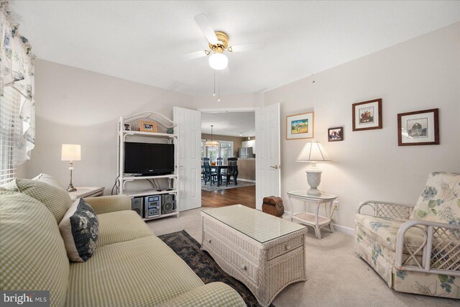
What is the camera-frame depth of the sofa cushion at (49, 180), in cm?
173.1
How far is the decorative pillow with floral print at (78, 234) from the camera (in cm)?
113.2
